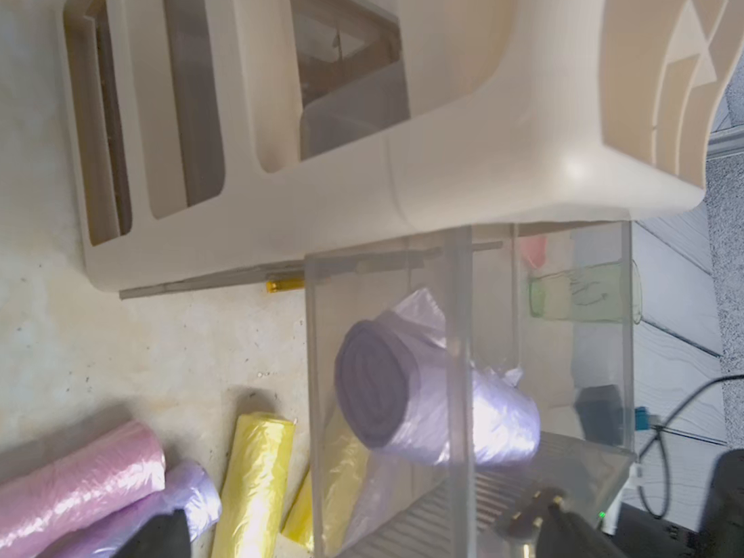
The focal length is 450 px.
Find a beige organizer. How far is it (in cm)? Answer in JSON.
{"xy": [406, 36], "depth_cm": 10.7}
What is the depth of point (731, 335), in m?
0.722
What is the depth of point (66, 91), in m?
0.242
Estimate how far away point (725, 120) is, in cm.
74.8
